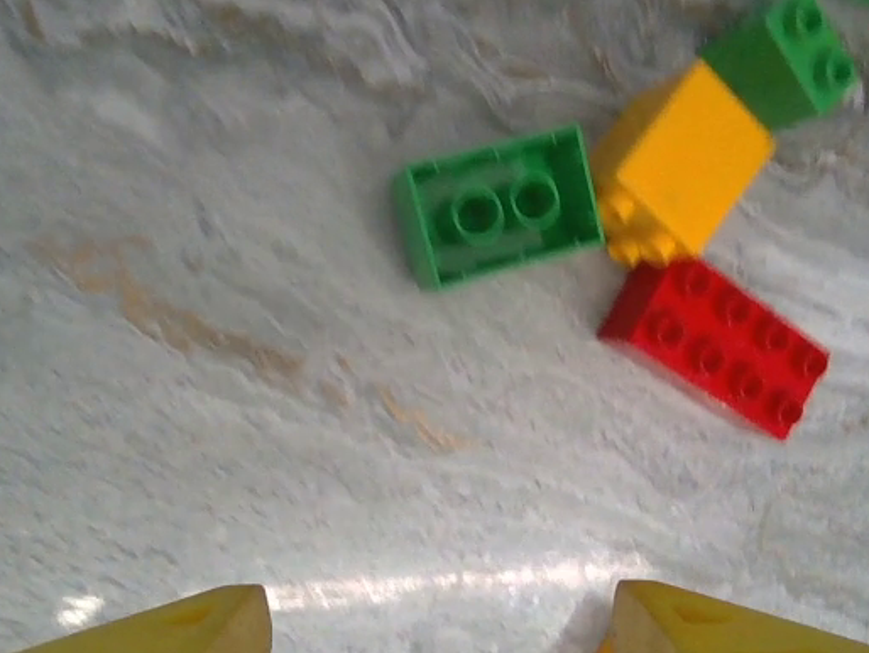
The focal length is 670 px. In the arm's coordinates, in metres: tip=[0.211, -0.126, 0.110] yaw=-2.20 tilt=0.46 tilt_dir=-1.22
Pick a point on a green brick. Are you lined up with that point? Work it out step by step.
Green brick: at (497, 217)
Spot straight below the gripper: (347, 472)
Gap right in the picture ≈ 0.036 m
Gap up in the picture ≈ 0.068 m
Picture right, in the arm's axes = (cos(yaw), sin(yaw)) = (cos(-2.20), sin(-2.20)) = (-0.589, -0.808)
Picture up, in the arm's axes = (-sin(yaw), cos(yaw)) = (0.808, -0.589)
Move = gap right · picture right + gap up · picture up = 0.036 · (-0.589, -0.808) + 0.068 · (0.808, -0.589) = (0.034, -0.069) m
New position = tip + move = (0.211, -0.126) + (0.034, -0.069) = (0.245, -0.195) m
Distance to move = √(0.034² + (-0.069)²) = 0.077 m
Lined up (within 0.02 m)? 0.077 ≥ 0.02, so no
